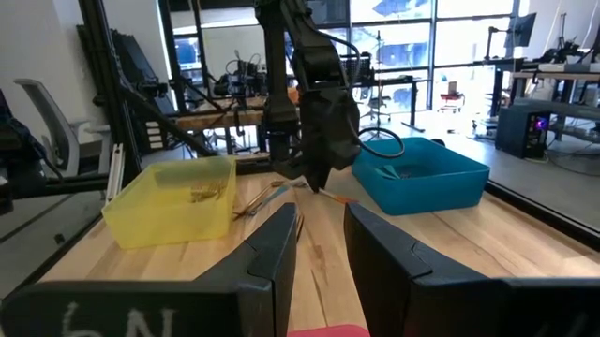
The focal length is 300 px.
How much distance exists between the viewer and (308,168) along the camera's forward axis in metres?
0.568

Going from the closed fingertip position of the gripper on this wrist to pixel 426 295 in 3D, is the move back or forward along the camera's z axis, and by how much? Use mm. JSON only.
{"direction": "back", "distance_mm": 52}

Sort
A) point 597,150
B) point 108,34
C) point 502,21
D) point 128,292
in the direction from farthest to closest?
point 502,21 → point 597,150 → point 108,34 → point 128,292

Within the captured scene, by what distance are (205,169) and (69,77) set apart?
328.9cm

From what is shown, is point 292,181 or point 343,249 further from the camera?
point 292,181

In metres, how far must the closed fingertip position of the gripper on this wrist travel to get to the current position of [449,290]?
0.060

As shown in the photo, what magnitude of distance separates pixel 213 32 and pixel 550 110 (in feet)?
10.797

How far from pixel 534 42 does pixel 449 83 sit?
3.096 feet

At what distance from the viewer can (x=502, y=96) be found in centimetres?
357.0

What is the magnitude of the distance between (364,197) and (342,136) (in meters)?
0.162

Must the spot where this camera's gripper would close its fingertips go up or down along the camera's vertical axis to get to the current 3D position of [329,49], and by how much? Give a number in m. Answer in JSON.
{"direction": "up", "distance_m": 0.218}

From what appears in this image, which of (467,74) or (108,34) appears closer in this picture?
(108,34)

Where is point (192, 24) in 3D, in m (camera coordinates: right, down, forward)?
(-0.999, -1.335, 2.816)

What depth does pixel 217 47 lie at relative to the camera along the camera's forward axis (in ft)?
9.651

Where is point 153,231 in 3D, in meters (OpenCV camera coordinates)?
(-0.220, 0.096, 0.455)

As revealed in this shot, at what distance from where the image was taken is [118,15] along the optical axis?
3.055m

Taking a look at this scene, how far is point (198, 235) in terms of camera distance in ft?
1.538

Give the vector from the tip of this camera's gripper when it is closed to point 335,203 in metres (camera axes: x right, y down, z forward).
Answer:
(0.055, 0.048, 0.458)

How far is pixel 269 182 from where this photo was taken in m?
0.693

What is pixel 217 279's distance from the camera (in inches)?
2.23

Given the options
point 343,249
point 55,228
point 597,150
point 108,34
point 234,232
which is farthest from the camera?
point 597,150

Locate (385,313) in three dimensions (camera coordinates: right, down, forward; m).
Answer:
(0.021, 0.035, 0.074)

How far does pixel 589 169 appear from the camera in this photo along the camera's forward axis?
2617 mm

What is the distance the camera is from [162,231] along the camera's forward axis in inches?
17.99

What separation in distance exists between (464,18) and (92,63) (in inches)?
163.61

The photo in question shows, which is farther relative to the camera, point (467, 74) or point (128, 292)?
point (467, 74)

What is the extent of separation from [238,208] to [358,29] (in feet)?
12.449
